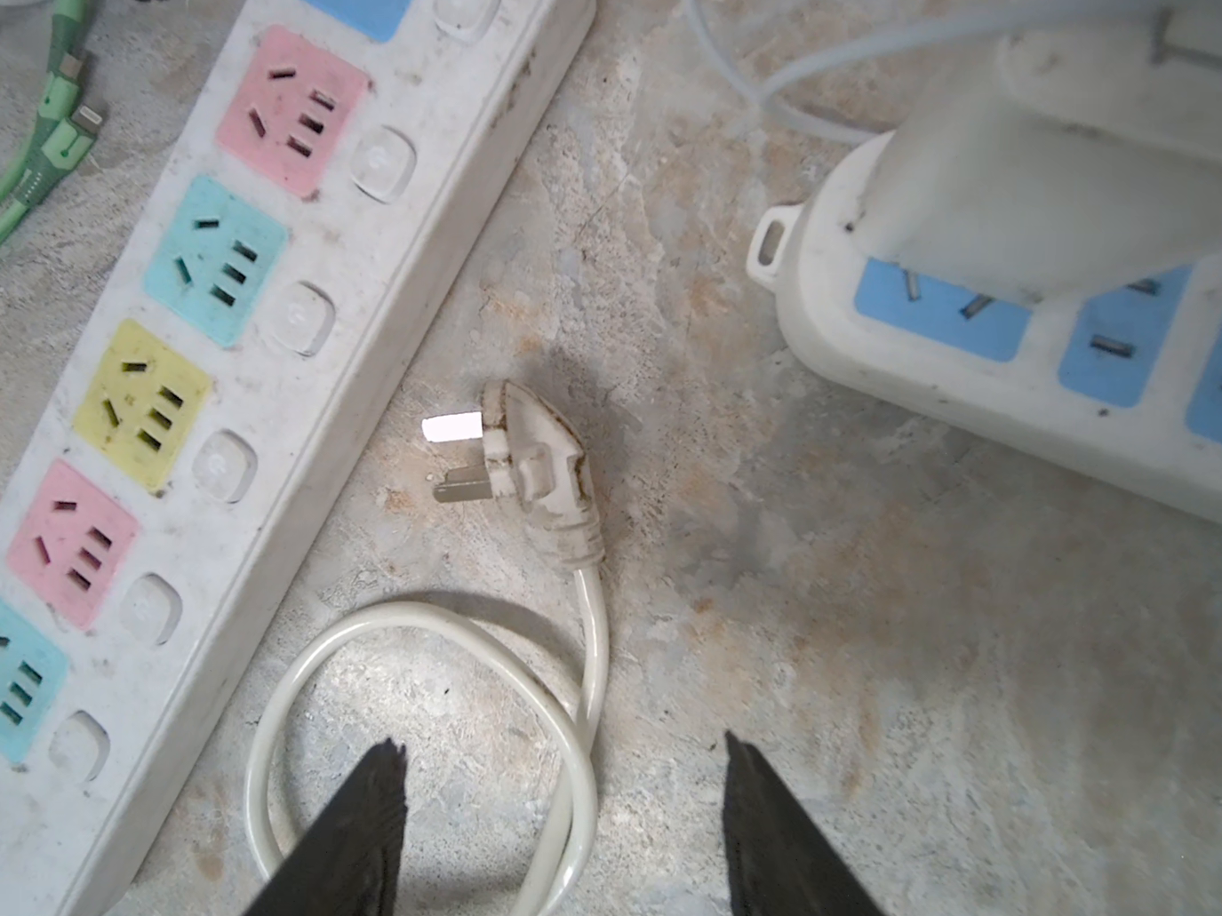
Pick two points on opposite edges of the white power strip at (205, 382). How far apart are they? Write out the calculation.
Physical size ≈ 8.2 cm
Edges: (89, 321), (354, 462)
Size in pixels = √((354 − 89)² + (462 − 321)²) = 300 px
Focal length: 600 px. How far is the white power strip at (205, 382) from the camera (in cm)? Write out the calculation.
Depth = focal length × physical size ÷ size in pixels = 600 × 8.2 ÷ 300 = 16.4 cm
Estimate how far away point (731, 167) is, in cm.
16.5
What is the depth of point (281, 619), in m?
0.19
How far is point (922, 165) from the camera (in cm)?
9.8
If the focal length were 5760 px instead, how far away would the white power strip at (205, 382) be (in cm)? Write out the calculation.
Depth = focal length × physical size ÷ size in pixels = 5760 × 8.2 ÷ 300 = 157.4 cm
